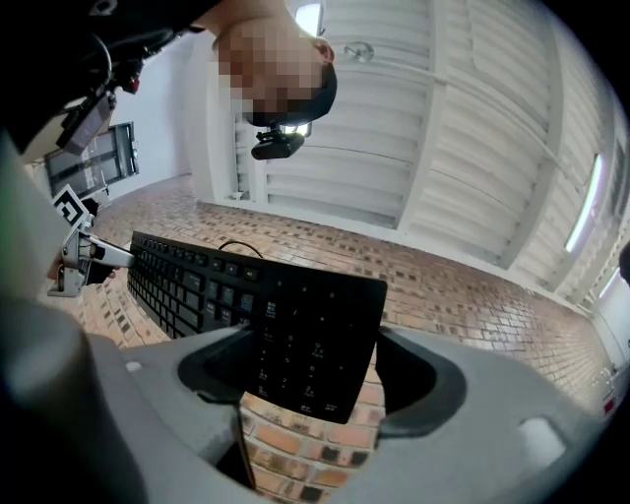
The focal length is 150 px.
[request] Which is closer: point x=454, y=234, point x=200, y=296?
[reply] point x=200, y=296
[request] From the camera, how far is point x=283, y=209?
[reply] 1.39 meters
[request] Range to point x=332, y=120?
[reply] 1.09 meters
